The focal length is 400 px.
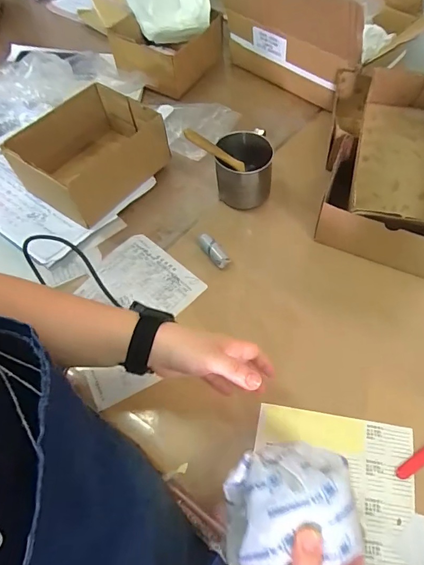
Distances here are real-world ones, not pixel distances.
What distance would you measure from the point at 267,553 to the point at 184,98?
772 millimetres

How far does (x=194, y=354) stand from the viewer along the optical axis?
0.376 m

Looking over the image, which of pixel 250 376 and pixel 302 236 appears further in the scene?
pixel 302 236

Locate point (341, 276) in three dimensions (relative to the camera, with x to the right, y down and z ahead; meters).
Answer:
(0.200, -0.009, 0.576)

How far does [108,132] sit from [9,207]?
0.216 meters

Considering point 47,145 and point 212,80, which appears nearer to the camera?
point 47,145

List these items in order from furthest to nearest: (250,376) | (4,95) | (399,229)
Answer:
(4,95)
(399,229)
(250,376)

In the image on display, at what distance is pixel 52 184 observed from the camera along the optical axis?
0.595m

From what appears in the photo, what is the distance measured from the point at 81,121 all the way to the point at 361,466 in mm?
658

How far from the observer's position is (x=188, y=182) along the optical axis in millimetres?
694

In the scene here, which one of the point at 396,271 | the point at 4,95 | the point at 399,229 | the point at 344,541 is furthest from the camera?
the point at 4,95

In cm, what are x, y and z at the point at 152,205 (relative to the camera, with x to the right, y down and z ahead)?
(-9.0, -12.6, 67.4)

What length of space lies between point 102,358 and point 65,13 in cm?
99.1

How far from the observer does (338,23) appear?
0.599 metres

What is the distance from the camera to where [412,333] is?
1.712ft

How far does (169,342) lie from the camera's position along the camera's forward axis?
38.2 cm

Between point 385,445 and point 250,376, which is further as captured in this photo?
point 385,445

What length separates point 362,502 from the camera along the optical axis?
16.90 inches

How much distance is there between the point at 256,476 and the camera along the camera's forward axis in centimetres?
31.6

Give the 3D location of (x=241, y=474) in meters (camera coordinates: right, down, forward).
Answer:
(0.029, 0.167, 0.346)

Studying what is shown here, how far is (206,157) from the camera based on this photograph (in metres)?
0.703

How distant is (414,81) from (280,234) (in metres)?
0.279

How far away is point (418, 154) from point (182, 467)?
545 millimetres
